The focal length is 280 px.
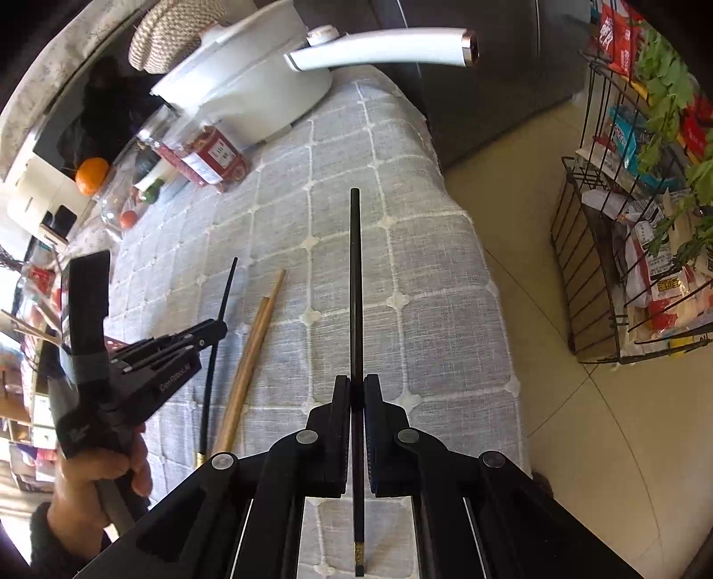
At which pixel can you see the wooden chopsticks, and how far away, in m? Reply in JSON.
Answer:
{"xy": [256, 342], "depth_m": 0.220}

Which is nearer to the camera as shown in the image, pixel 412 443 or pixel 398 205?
pixel 412 443

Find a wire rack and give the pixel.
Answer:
(624, 267)

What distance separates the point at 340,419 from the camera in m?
0.09

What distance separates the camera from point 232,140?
0.28 meters

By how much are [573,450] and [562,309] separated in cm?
27.0

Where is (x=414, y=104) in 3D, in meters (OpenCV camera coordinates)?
(0.100, -0.375, 0.380)

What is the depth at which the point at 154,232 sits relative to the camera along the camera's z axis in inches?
14.08

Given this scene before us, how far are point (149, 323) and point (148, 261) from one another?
0.12 meters

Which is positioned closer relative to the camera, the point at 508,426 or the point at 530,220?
the point at 508,426

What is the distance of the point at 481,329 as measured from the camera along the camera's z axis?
0.17 metres

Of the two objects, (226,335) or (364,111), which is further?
(364,111)

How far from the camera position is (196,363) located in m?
0.16

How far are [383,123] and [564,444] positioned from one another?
577 mm

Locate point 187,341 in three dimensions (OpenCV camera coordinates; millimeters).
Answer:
(-132, 22, 182)

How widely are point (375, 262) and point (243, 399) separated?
157 millimetres

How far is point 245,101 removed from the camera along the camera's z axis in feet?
0.77

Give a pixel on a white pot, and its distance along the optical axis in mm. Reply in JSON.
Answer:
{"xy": [250, 93], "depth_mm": 227}

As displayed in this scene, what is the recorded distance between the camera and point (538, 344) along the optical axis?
1.366 feet

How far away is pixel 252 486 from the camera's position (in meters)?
0.06
